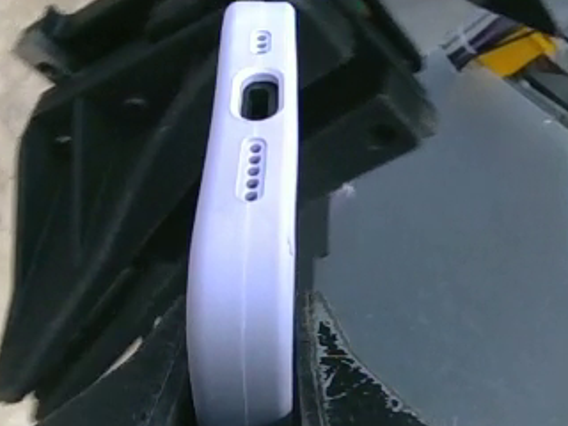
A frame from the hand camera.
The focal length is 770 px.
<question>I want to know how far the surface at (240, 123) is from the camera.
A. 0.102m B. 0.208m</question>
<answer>A</answer>
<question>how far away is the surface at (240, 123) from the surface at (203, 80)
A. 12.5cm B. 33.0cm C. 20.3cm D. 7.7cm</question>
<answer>D</answer>
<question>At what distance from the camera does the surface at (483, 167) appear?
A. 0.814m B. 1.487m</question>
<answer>A</answer>
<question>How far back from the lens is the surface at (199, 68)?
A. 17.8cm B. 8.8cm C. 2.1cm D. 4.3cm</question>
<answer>A</answer>
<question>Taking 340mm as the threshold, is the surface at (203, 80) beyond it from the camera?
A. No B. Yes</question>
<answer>A</answer>
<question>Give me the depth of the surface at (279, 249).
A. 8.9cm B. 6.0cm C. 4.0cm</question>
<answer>A</answer>
